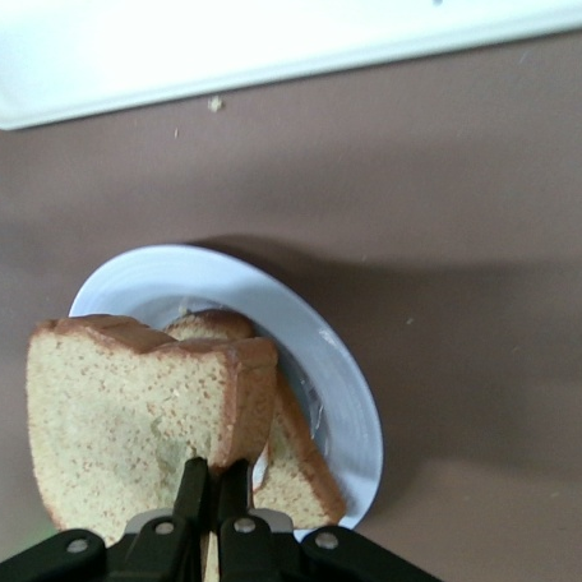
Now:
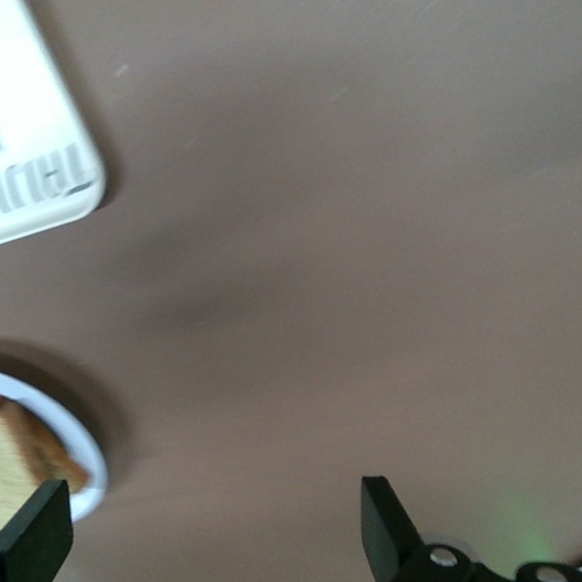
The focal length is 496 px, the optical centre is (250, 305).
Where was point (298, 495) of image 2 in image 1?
out of view
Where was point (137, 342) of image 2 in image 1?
[539, 314]
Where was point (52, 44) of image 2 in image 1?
out of view
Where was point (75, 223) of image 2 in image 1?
[565, 48]
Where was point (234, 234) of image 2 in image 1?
out of view
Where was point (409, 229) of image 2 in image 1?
out of view
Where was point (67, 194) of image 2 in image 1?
out of view
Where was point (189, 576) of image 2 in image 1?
out of view
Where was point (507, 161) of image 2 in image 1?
out of view
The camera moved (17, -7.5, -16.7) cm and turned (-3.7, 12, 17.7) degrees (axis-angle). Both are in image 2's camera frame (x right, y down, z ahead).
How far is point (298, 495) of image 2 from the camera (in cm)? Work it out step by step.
Match in image 1: out of view, so can't triangulate
Depth by eye ≈ 48.5 cm
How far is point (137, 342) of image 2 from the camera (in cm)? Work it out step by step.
Match in image 1: (539, 314)
Lens distortion: small
Corrected for the turn = (539, 314) rotated by (3.7, -12, -17.7) degrees = (402, 217)
Parallax in x = 402 − 137 = 265 px
Pixels from centre = 402 − 250 = 152 px
Depth = (focal length × move right − pixels from centre × move ahead) / parallax = (496 × 17 − 152 × (-16.7)) / 265 = (8432 − (-2538.4)) / 265 = 10970.4 / 265 = 41.4 cm
